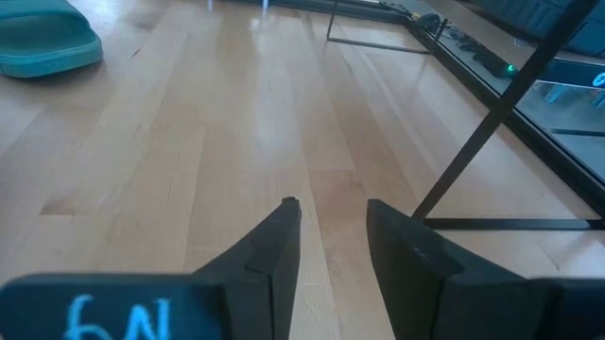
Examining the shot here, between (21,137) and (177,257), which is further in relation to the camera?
(21,137)

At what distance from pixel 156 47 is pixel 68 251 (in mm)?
310

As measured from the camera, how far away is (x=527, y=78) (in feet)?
0.503

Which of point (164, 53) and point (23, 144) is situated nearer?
point (23, 144)

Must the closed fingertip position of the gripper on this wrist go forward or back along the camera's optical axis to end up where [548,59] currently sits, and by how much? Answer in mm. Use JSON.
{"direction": "forward", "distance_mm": 34}

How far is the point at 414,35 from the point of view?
2.122 ft

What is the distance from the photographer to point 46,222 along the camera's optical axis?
0.646 feet

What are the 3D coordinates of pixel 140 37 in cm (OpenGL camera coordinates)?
(-22.8, 18.4, -41.9)

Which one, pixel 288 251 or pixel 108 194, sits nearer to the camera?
pixel 288 251

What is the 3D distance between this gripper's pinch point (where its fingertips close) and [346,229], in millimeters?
134

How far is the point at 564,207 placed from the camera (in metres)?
0.305

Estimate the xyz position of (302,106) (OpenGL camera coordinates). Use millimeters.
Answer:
(-2, 75, -359)

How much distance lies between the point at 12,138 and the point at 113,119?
73 millimetres

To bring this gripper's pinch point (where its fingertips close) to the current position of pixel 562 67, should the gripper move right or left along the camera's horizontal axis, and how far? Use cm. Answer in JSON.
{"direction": "right", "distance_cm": 11.7}

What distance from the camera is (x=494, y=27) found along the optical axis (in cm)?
16.9

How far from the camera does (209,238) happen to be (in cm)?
21.0

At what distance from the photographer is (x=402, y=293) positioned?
0.073m

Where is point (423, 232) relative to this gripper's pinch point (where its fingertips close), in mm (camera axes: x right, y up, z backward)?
(19, 3, 33)

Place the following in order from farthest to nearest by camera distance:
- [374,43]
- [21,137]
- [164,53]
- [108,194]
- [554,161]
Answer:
[374,43] > [164,53] > [554,161] > [21,137] > [108,194]

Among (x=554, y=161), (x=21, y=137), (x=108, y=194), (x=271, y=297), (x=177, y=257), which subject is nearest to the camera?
(x=271, y=297)

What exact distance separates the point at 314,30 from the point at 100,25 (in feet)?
1.109

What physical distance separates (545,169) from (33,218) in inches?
19.02

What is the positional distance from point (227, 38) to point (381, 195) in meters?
0.351

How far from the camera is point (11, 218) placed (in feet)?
0.639

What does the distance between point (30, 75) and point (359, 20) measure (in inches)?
22.91

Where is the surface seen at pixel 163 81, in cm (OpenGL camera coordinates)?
(-16.1, 10.0, -34.6)

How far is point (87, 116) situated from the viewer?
0.280 m
